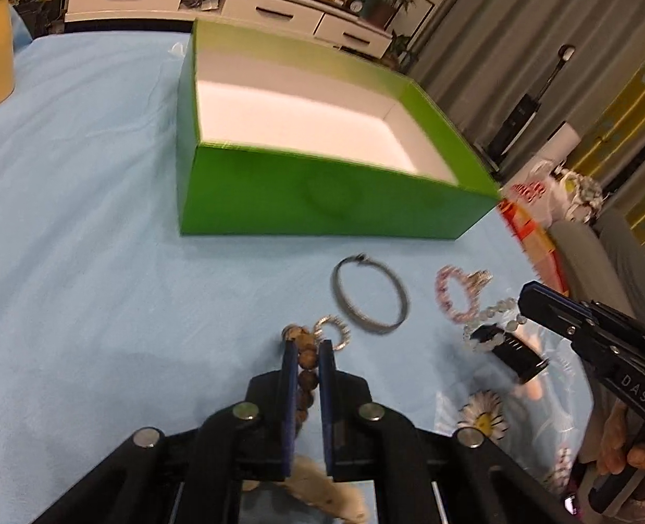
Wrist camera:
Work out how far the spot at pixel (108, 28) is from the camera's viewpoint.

102.0 cm.

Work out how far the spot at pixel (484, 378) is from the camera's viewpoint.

23.3 cm.

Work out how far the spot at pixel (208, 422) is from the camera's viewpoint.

7.1 cm.

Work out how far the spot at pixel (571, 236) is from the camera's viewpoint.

87.9 cm.

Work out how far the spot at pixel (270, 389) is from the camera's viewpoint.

8.8 cm.

